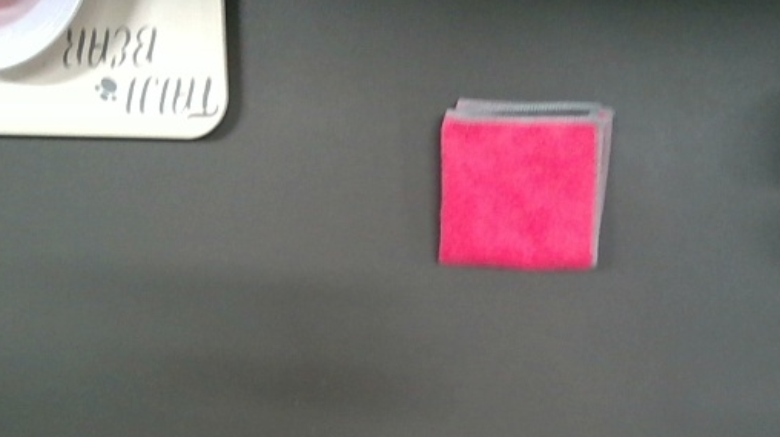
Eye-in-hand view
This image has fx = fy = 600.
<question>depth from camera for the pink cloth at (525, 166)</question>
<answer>44.3 cm</answer>
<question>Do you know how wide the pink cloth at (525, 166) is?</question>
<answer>12.0 cm</answer>
